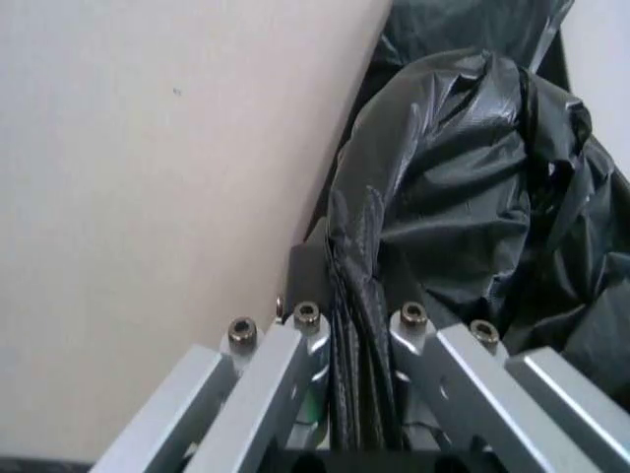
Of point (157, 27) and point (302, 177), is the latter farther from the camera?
Yes
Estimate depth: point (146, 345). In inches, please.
About 16.1 inches from the camera.
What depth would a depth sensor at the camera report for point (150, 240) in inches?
The camera is 14.2 inches from point (150, 240).
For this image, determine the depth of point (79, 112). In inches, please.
Close to 11.7 inches.
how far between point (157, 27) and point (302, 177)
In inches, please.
That's roughly 7.1 inches.
